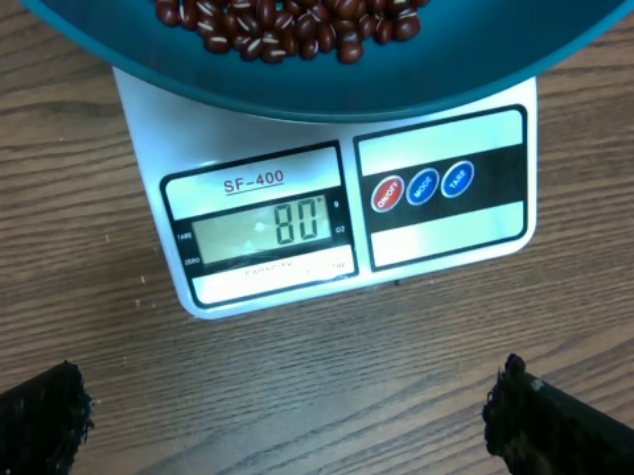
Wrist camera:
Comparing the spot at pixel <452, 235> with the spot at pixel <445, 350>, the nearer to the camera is the spot at pixel <452, 235>.
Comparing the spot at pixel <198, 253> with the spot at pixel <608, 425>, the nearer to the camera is the spot at pixel <608, 425>.
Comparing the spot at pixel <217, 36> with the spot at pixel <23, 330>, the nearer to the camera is the spot at pixel <217, 36>.
